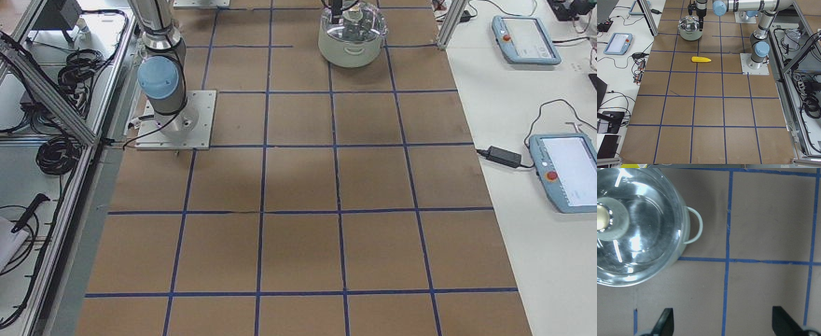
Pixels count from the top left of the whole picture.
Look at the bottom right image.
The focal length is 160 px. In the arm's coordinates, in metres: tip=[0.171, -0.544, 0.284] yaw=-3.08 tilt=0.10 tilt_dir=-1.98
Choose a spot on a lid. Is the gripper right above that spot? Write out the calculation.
Lid: at (643, 238)
Spot straight below the gripper: (709, 270)
Gap right in the image ≈ -0.161 m
Gap up in the image ≈ 0.089 m
Image right, in the arm's axes = (cos(yaw), sin(yaw)) = (cos(-3.08), sin(-3.08)) = (-0.998, -0.062)
Image up, in the arm's axes = (-sin(yaw), cos(yaw)) = (0.062, -0.998)
Move = gap right × image right + gap up × image up = -0.161 × (-0.998, -0.062) + 0.089 × (0.062, -0.998) = (0.166, -0.079) m
Goal = tip + move = (0.171, -0.544) + (0.166, -0.079) = (0.337, -0.623) m
Length of the move = √(0.166² + (-0.079)²) = 0.184 m
Lined up (within 0.02 m)? 0.184 ≥ 0.02, so no
